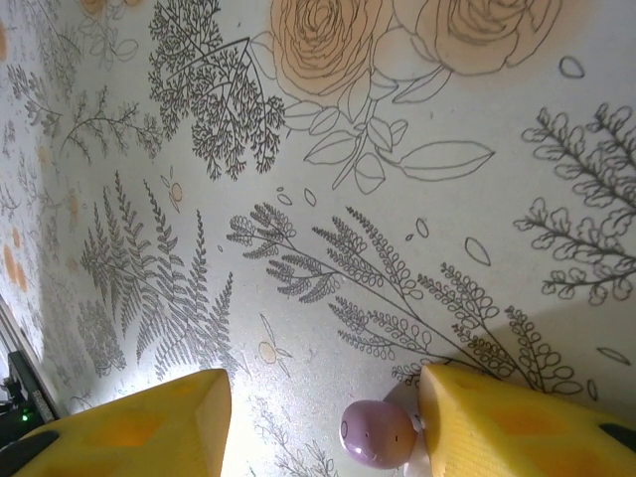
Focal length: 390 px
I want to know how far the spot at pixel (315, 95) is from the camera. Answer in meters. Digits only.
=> 0.103
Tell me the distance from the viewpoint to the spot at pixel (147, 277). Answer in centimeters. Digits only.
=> 18.6
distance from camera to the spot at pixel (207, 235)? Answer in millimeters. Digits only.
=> 147
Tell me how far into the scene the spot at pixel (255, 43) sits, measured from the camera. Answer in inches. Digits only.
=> 4.5
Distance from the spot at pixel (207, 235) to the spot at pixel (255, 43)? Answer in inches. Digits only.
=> 2.7
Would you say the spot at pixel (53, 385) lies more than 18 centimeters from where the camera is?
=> Yes.
